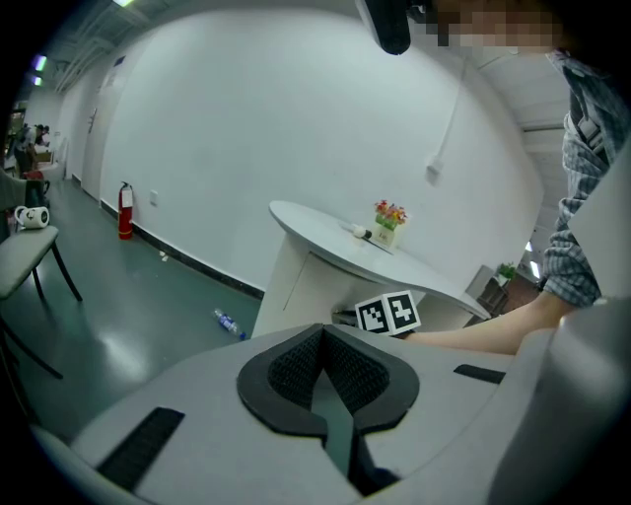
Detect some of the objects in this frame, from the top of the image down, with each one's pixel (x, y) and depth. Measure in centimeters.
- green potted plant: [389, 218], 59.1 cm
- flower pot: [385, 233], 62.6 cm
- white cube with markers: [387, 314], 19.7 cm
- clear plastic bottle: [222, 319], 70.8 cm

